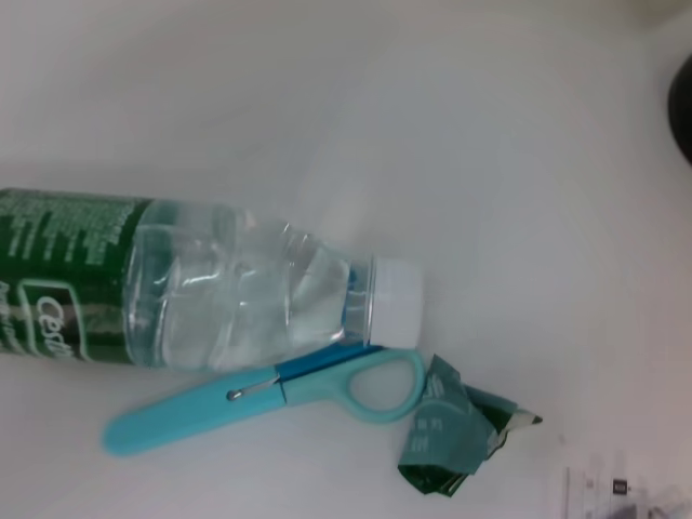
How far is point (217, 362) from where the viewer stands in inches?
8.71

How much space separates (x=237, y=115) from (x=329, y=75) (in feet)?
0.148

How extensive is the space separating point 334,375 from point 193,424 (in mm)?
55

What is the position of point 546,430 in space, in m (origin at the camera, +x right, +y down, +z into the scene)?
(0.072, 0.063, 0.246)

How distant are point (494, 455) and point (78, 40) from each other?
0.838 feet

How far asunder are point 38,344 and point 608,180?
8.96 inches

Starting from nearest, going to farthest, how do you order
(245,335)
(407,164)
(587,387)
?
(245,335)
(587,387)
(407,164)

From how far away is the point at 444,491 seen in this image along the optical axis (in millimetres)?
238

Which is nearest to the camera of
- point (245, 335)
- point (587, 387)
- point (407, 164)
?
point (245, 335)

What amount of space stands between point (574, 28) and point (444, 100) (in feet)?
0.230

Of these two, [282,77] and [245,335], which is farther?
[282,77]

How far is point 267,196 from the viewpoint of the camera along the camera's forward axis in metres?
0.278

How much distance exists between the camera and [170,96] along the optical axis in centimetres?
29.3

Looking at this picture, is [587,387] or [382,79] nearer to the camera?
[587,387]

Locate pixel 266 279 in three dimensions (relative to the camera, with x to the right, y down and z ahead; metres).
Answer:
(-0.029, 0.006, 0.218)

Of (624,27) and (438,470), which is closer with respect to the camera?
(438,470)

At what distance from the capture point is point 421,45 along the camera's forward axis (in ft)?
0.982

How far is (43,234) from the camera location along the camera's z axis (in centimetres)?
21.2

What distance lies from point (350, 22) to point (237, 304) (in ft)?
0.514

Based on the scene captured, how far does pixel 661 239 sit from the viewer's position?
0.883ft

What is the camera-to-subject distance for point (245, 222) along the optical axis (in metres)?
0.226

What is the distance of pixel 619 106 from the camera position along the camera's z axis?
0.288 m

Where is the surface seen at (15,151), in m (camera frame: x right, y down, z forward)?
(-0.146, -0.047, 0.286)
